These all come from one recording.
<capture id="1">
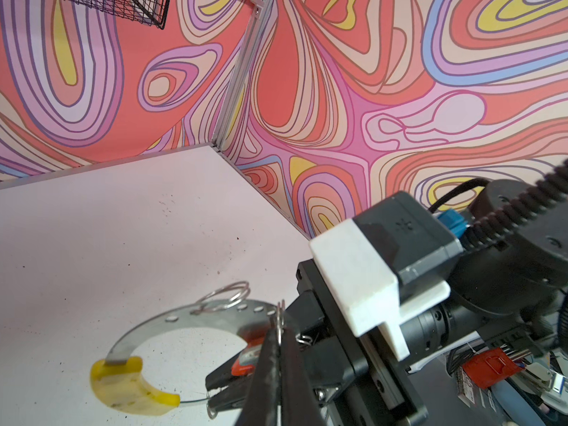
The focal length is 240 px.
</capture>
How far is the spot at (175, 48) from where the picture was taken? 58.6 centimetres
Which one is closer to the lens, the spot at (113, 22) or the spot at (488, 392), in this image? the spot at (113, 22)
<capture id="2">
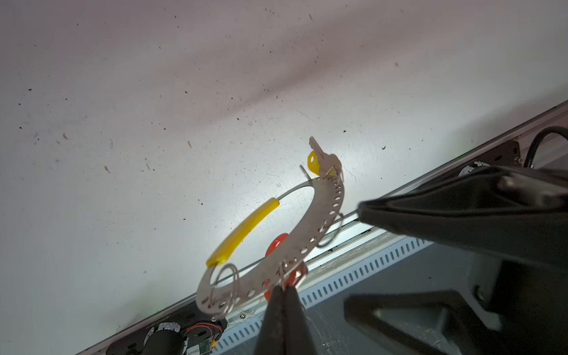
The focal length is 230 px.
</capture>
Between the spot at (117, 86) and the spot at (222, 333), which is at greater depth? the spot at (222, 333)
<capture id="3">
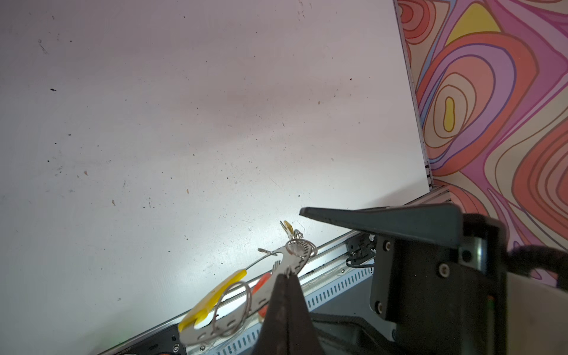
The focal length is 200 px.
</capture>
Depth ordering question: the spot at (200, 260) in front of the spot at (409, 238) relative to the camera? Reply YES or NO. NO
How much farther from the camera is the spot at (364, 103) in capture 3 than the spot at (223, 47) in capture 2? 23.0 centimetres
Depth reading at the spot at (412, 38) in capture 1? 53.9 centimetres
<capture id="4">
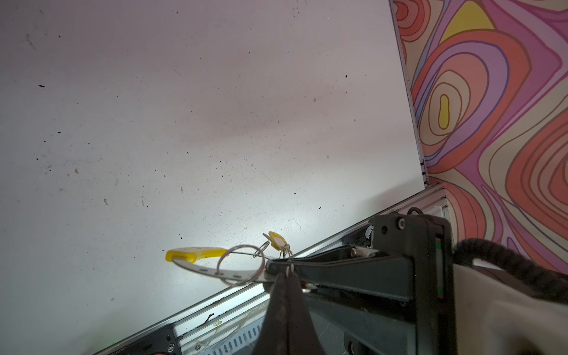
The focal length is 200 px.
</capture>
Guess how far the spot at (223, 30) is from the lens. 42.2 centimetres
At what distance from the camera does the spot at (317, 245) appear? 49.9 centimetres
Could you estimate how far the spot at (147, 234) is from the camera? 37.6 centimetres
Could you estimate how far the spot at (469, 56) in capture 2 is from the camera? 36.8 centimetres
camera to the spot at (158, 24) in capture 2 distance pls 29.6 centimetres
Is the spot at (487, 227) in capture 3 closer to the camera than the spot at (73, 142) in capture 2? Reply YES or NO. YES
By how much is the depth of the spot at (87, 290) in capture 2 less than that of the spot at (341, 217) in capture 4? 15.7 centimetres
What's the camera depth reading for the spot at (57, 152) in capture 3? 33.5 centimetres
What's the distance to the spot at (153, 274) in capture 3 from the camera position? 38.0 centimetres
